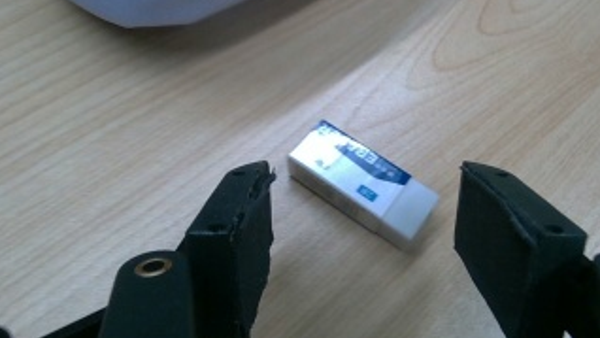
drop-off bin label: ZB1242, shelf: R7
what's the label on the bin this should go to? ZB1242
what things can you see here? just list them eraser, wooden surface, black gripper fingers, part of a pale object at the top
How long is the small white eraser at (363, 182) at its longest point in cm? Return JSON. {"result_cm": 4.2}
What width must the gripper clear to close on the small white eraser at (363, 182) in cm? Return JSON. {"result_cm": 1.9}
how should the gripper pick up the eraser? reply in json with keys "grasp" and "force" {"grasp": "line the fingers up with its two long sides and close on them", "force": "light to moderate, so it doesn't get squashed"}
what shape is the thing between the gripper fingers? it's a small rectangular block with flat sides.
